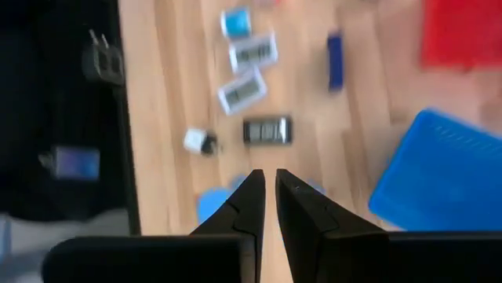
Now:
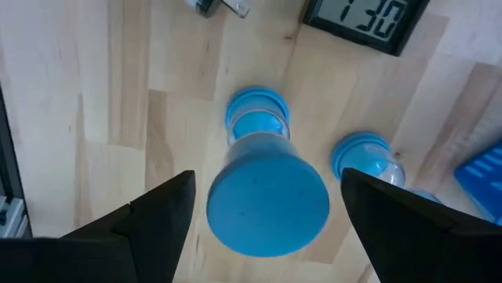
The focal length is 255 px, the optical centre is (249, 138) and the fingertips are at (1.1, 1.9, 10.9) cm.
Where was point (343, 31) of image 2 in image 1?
[265, 142]
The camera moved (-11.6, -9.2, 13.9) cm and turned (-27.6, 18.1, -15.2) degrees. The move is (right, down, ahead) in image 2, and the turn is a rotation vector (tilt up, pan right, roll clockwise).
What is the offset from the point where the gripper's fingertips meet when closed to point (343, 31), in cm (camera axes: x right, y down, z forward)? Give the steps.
In image 1: (265, 142)
Lens distortion: small
Corrected for the turn = (265, 142) rotated by (27.6, -18.1, 15.2) degrees = (196, 1)
Disparity in x = 196 − 343 = -147 px
Pixels from centre = 196 − 249 = -53 px
Depth = (focal length × move right − pixels from centre × move ahead) / disparity = (255 × (-11.6) − (-53) × 13.9) / (-147) = (-2958 − (-736.7)) / (-147) = -2221.3 / (-147) = 15.1 cm
Right of the camera = (x − centre x) × depth / focal length = (343 − 249) × 15.1 / 255 = 5.6 cm
Down from the camera = (y − centre y) × depth / focal length = (31 − 138) × 15.1 / 255 = -6.3 cm
Offset = (right, down, depth) − fingertips = (5.6, -6.3, 15.1) − (1.1, 1.9, 10.9) = (4.5, -8.2, 4.2) cm
Would closing now pinch that exact spot? no
